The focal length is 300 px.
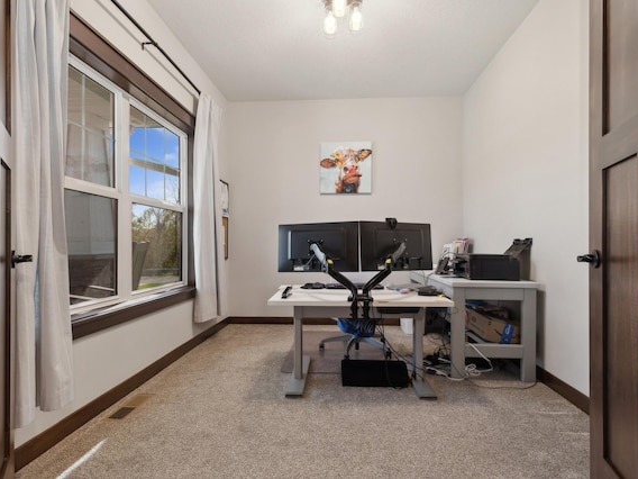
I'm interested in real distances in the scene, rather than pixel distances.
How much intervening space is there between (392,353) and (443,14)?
2.91 meters

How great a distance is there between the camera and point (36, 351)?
4.70ft

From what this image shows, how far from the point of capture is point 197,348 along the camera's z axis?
304 centimetres

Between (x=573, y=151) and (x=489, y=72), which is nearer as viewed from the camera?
(x=573, y=151)

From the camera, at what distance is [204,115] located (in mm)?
3064

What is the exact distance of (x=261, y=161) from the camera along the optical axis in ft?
12.9

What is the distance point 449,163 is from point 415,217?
801 mm

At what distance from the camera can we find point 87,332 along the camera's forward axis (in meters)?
1.74

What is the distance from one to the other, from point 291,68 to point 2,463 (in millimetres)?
3403

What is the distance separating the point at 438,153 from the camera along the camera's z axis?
12.4 feet

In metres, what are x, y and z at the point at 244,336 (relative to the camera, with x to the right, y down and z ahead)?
(-0.83, 1.09, 3.40)

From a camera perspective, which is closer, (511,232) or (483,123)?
(511,232)

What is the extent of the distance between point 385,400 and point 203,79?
3.50 metres

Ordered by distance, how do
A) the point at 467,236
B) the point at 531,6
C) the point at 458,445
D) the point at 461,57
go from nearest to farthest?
1. the point at 458,445
2. the point at 531,6
3. the point at 461,57
4. the point at 467,236

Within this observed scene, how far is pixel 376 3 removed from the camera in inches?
89.6

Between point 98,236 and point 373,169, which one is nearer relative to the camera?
point 98,236

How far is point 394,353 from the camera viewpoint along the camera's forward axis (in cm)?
285

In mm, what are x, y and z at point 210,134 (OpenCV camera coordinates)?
(-1121, -1087, 3161)

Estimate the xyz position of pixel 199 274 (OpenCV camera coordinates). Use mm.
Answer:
(-1160, 347, 2963)

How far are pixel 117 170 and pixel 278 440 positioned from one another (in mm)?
2093

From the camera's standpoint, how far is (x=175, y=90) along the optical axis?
273cm

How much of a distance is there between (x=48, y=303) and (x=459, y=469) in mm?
2052

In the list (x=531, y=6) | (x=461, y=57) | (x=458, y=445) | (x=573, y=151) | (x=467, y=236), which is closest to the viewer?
(x=458, y=445)
